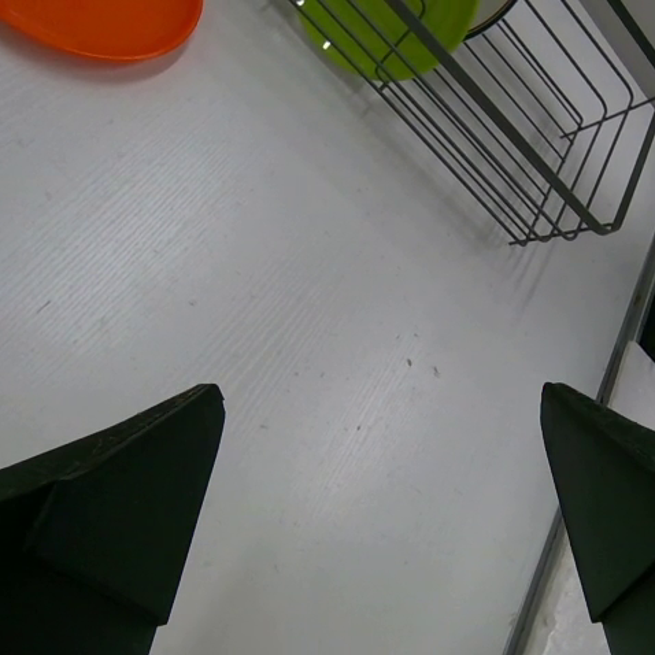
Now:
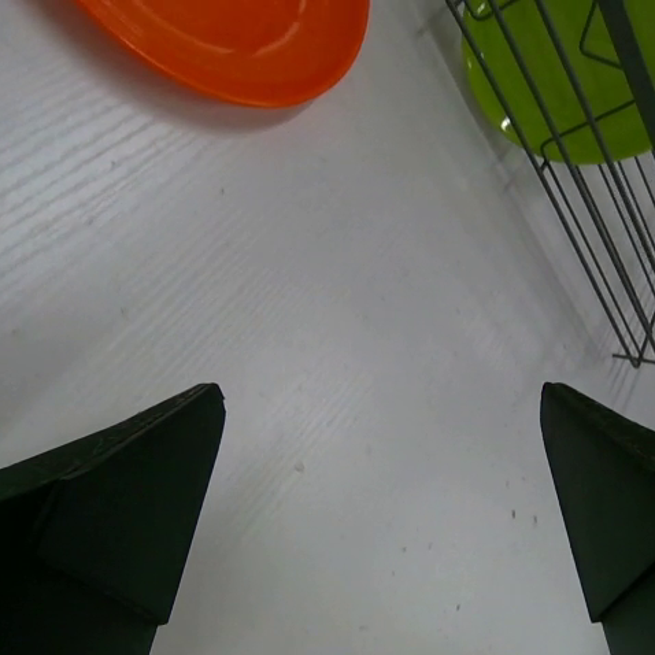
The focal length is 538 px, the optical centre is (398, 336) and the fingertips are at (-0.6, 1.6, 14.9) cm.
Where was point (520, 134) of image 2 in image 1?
[355, 68]
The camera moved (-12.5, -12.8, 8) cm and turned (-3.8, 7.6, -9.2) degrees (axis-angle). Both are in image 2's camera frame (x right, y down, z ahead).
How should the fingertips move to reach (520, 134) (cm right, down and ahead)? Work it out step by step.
In image 1: (355, 68)
Lens distortion: small
With the camera's turn undone = (355, 68) rotated by (3.8, -7.6, 9.2) degrees = (328, 8)
Disparity in x = 328 - 520 = -192 px
Pixels from centre = 328 - 398 = -70 px
Depth = (focal length * move right - pixels from centre * move ahead) / disparity = (538 * (-12.5) - (-70) * 8) / (-192) = (-6725 - (-560)) / (-192) = -6165 / (-192) = 32.1 cm
Right of the camera = (x - centre x) * depth / focal length = (520 - 398) * 32.1 / 538 = 7.3 cm
Down from the camera = (y - centre y) * depth / focal length = (134 - 336) * 32.1 / 538 = -12.1 cm
From the fingertips = (right, down, depth) - fingertips = (7.3, -12.1, 32.1) - (-0.6, 1.6, 14.9) = (7.9, -13.7, 17.2) cm
If I closed now, would that point be between the fingertips? no
